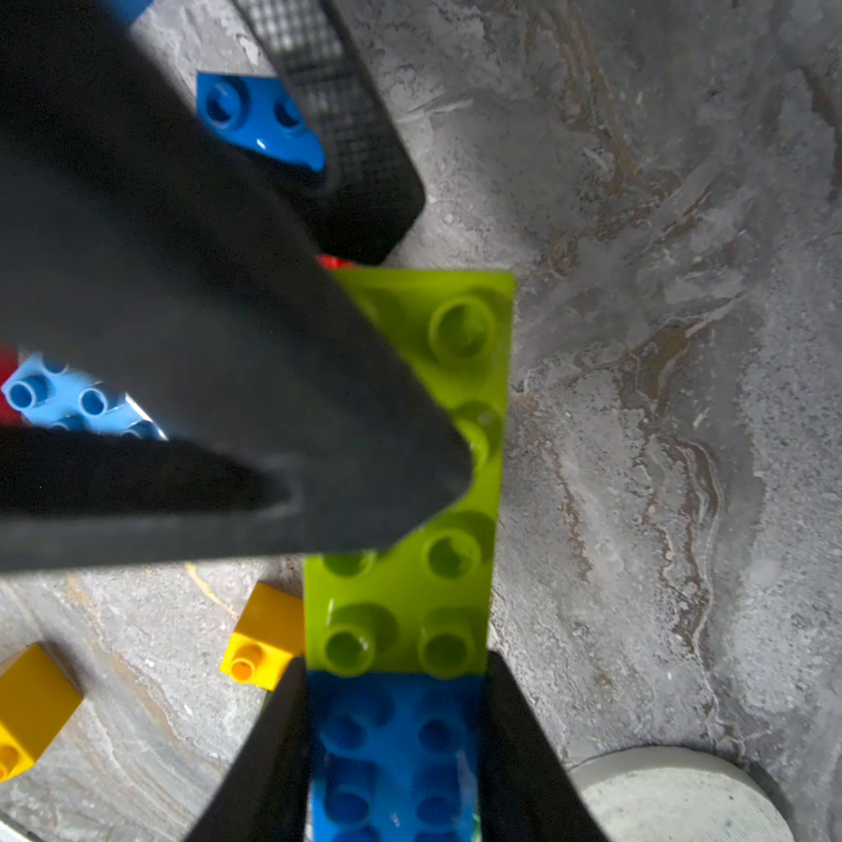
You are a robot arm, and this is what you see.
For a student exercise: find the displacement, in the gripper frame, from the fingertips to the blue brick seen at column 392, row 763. left 0.001 m, then down 0.002 m, then back 0.013 m
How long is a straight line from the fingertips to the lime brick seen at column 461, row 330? about 0.068 m
